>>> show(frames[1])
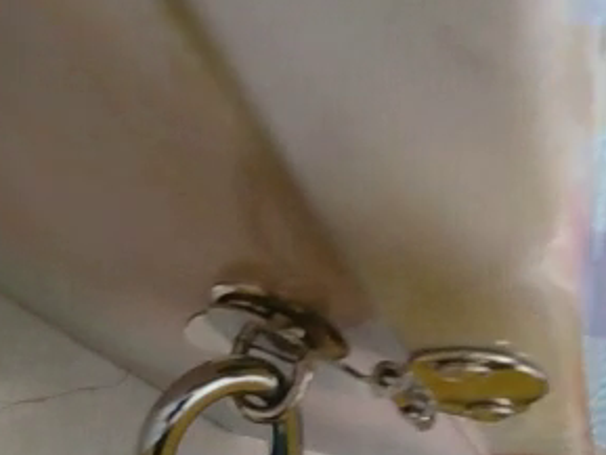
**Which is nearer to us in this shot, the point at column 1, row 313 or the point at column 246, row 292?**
The point at column 246, row 292

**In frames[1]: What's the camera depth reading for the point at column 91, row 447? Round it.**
15 cm

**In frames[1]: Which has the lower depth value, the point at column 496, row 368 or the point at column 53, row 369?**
The point at column 496, row 368

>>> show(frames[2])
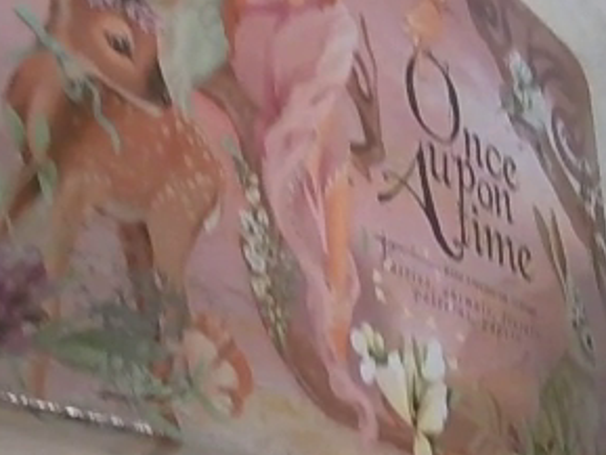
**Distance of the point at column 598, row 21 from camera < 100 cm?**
Yes

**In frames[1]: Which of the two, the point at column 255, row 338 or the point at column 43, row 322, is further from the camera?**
The point at column 43, row 322

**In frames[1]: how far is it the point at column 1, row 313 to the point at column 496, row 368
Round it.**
8 cm

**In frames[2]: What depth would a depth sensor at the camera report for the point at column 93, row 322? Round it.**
13 cm

